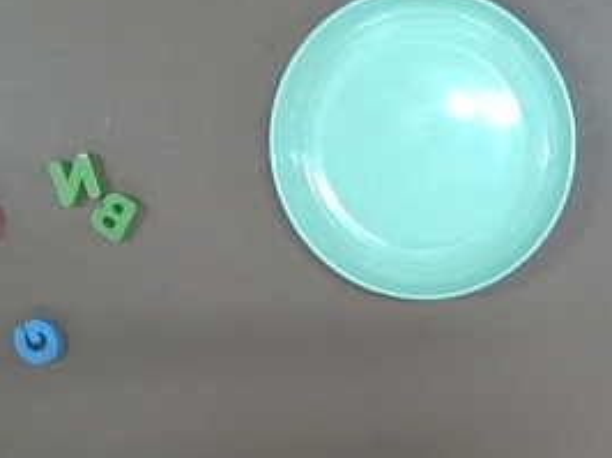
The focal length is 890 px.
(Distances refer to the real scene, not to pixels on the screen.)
**How far is the spot at (465, 261) from the spot at (300, 58)? A rough figure will do. Tell me briefly.**
17 cm or so.

**How far is the spot at (465, 261) from me, looking through this camera? A rough figure will do. Tell me briefly.**
Depth: 59 cm.

**Looking at this photo, what's the depth of the spot at (111, 37)? A rough figure will do. Tell me briefly.**
65 cm from the camera.

**how far is the spot at (93, 100) from the spot at (180, 157) in real life
A rough figure will do. Tell me briefly.**
~7 cm

**Need depth of the spot at (300, 58) from the camera. A rough figure will do. Tell me briefly.**
60 cm, roughly.

**What distance is the spot at (65, 17) from the camera at? A rough figure will do. Tell me briefly.**
Roughly 66 cm.

**From the spot at (111, 37), how far is the spot at (178, 199)? A rough figure will do. Tell me briefly.**
That's roughly 11 cm.

